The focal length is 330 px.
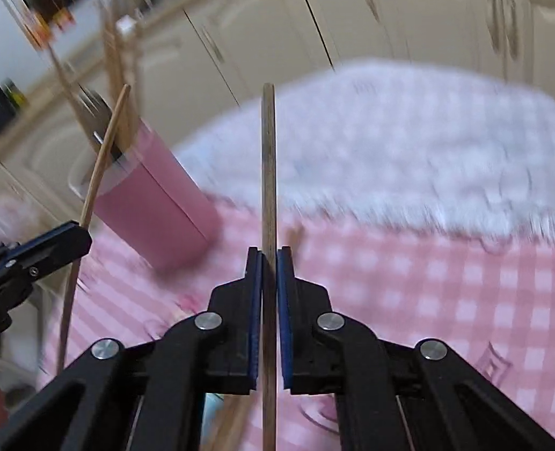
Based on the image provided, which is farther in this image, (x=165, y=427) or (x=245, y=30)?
(x=245, y=30)

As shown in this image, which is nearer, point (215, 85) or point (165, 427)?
point (165, 427)

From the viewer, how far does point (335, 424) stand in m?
0.163

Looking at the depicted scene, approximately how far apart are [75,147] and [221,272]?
3.366 feet

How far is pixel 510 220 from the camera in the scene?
177 millimetres

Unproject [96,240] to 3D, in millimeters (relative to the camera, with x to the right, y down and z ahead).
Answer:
(-217, 25, 360)

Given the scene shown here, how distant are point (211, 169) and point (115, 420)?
307 millimetres

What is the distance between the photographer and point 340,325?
0.081 meters

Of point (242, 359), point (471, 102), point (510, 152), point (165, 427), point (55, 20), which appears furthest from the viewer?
point (55, 20)

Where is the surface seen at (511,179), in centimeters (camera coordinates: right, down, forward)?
(16.8, -2.6, 19.3)

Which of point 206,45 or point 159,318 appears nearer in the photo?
point 159,318

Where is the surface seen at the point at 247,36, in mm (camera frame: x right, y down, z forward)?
(-105, -662, 1034)

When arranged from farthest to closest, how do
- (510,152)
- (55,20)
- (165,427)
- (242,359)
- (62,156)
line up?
(55,20) > (62,156) > (510,152) > (242,359) > (165,427)

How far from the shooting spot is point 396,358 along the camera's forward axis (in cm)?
7.6

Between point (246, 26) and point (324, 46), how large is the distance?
359mm

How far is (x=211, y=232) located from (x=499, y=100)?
0.285 m

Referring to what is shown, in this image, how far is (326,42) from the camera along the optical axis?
1.155 meters

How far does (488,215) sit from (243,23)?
43.11 inches

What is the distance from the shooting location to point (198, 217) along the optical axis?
0.267 meters

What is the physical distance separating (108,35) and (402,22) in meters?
0.808

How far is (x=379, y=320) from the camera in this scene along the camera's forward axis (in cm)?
19.0

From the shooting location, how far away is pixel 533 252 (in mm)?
164

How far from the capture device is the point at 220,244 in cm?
27.8
